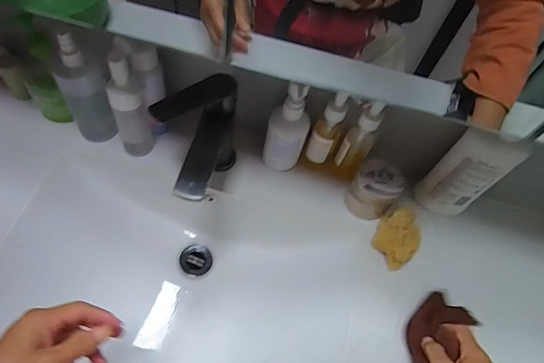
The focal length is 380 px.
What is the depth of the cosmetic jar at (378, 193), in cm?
54.9
